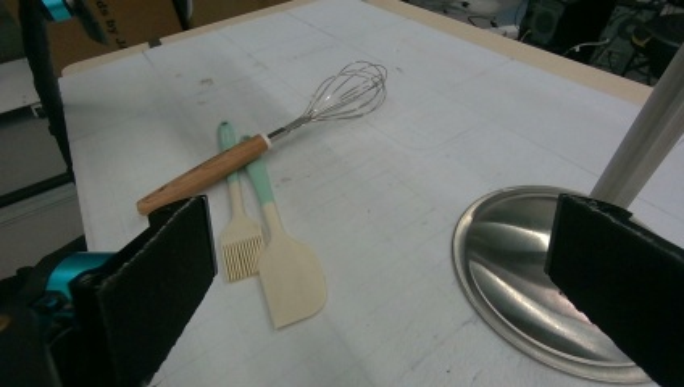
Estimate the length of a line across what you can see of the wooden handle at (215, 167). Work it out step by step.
Real size ≈ 12.2 cm
Edge pixels: (139, 212), (266, 139)
Apparent size = sqrt((266 - 139)^2 + (212 - 139)^2) = 146 px
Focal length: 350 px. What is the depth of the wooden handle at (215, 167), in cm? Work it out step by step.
Distance = focal length * real size / apparent size = 350 * 12.2 / 146 = 29.2 cm
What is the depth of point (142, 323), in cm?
6.1
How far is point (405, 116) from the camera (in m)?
0.372
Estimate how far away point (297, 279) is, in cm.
24.1
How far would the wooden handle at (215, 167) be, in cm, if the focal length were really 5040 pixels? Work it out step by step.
Distance = focal length * real size / apparent size = 5040 * 12.2 / 146 = 421.2 cm
